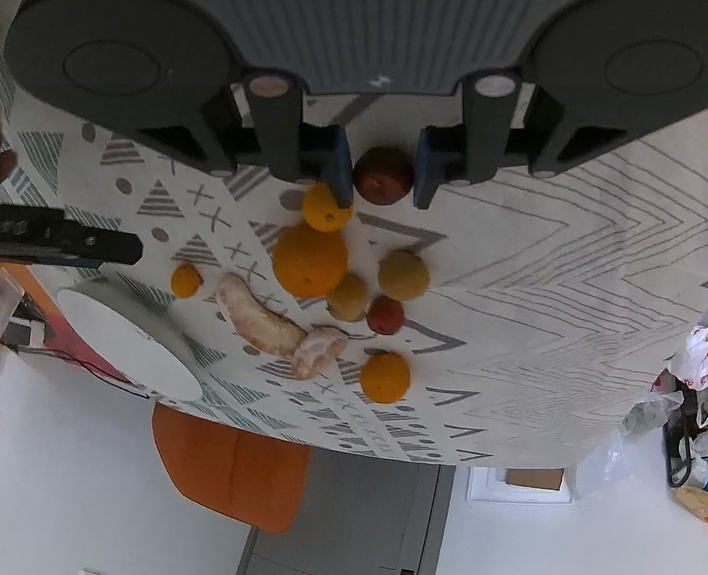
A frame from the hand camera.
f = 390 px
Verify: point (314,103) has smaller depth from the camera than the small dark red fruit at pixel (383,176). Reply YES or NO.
NO
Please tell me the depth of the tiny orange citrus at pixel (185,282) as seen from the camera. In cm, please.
about 27.3 centimetres
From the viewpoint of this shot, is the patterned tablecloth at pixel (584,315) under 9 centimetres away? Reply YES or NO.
NO
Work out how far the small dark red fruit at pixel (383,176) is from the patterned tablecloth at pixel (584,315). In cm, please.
about 15.6 centimetres
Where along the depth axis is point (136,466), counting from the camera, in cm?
about 104.6 centimetres
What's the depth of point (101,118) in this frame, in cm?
about 6.2 centimetres
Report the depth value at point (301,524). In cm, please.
about 153.9 centimetres
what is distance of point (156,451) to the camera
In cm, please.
about 113.5 centimetres
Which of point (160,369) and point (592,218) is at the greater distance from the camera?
point (160,369)
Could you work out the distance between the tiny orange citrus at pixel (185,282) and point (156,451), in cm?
about 118.3 centimetres
